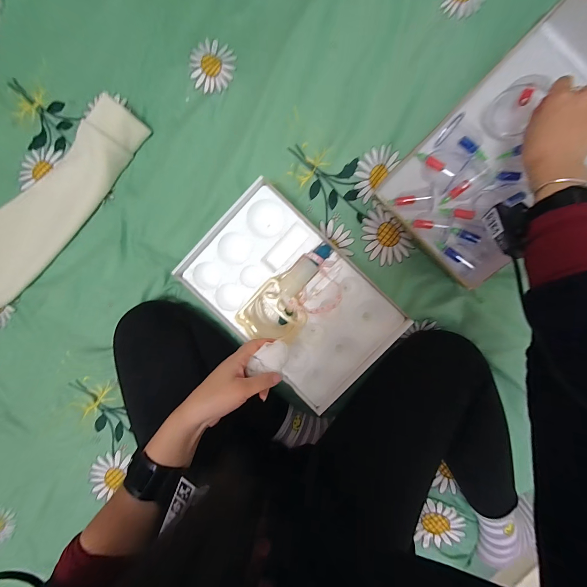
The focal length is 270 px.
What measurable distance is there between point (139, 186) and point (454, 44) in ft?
1.904

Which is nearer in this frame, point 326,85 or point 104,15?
point 326,85

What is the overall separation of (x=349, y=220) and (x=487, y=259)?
0.237 m

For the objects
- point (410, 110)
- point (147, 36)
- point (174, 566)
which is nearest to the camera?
point (174, 566)

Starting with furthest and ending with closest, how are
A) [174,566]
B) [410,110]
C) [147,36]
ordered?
[147,36]
[410,110]
[174,566]

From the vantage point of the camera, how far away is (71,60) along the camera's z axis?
0.536 meters

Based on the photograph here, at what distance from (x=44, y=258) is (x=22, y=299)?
0.291 feet

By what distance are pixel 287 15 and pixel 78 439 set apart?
852 mm

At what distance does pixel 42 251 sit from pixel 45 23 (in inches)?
18.05

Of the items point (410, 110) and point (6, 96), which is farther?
point (6, 96)

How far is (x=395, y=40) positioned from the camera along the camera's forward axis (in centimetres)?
45.2

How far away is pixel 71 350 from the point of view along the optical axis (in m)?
0.506

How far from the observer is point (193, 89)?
1.659 feet

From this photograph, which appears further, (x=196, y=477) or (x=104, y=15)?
(x=104, y=15)

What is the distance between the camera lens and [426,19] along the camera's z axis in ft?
1.421

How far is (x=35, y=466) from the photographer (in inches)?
20.04

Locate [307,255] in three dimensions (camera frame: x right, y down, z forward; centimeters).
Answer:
(2.2, -6.2, 44.6)

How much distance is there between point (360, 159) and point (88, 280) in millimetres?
546

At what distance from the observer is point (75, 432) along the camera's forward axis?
0.516m

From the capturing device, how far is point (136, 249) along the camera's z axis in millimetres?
512

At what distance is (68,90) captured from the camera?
1.732 feet

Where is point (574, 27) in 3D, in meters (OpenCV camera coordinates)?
(0.396, -0.375, 0.386)

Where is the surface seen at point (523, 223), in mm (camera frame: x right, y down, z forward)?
(270, -82, 322)
